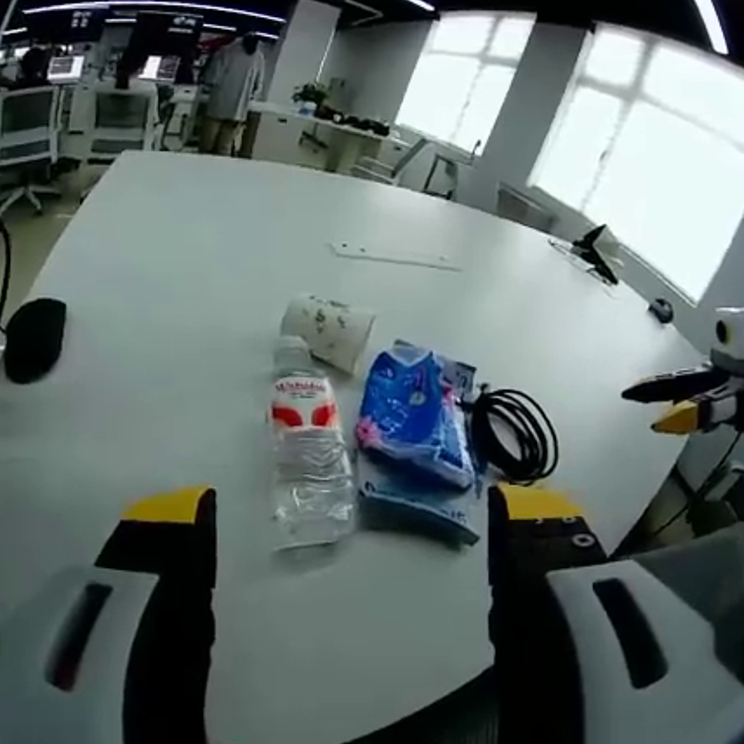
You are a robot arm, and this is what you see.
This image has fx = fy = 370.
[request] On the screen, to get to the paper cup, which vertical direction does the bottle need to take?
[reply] up
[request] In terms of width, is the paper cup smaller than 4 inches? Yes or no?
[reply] yes
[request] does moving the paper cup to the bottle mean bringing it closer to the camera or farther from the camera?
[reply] closer
